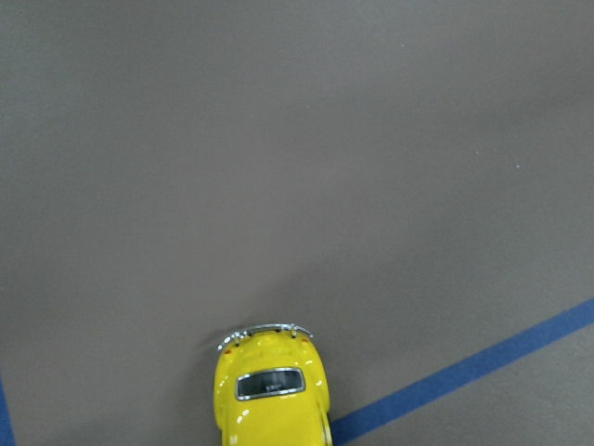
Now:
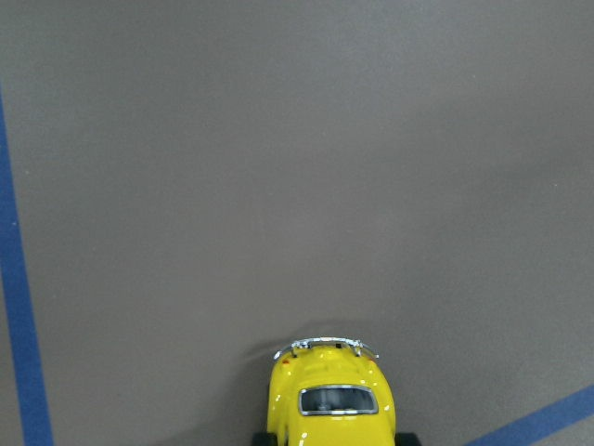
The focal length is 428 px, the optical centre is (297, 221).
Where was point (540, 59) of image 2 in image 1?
[474, 22]
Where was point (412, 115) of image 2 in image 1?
[340, 91]
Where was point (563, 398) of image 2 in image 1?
[472, 355]
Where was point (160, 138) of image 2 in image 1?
[94, 133]
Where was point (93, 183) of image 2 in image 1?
[33, 181]
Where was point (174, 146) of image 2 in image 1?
[107, 139]
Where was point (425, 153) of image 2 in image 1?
[352, 129]
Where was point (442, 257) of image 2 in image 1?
[363, 231]
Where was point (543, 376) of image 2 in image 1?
[454, 336]
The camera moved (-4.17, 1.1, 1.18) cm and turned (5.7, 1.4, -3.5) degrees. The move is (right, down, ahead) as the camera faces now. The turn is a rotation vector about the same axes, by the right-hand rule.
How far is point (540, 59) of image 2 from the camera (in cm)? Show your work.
In image 1: (474, 22)
Lens distortion: small
Without the rotation = (474, 22) rotated by (-5.7, -1.4, 3.5) degrees = (465, 83)
Parallax in x = 465 - 540 = -75 px
Pixels from centre = 465 - 297 = 168 px
Depth = (focal length × move right - pixels from centre × move ahead) / parallax = (428 × (-4.17) - 168 × 1.18) / (-75) = (-1784.76 - 198.24) / (-75) = -1983 / (-75) = 26.4 cm
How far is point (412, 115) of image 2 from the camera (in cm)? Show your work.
In image 1: (340, 91)
Lens distortion: small
Without the rotation = (340, 91) rotated by (-5.7, -1.4, 3.5) degrees = (335, 139)
Parallax in x = 335 - 412 = -77 px
Pixels from centre = 335 - 297 = 38 px
Depth = (focal length × move right - pixels from centre × move ahead) / parallax = (428 × (-4.17) - 38 × 1.18) / (-77) = (-1784.76 - 44.84) / (-77) = -1829.6 / (-77) = 23.8 cm
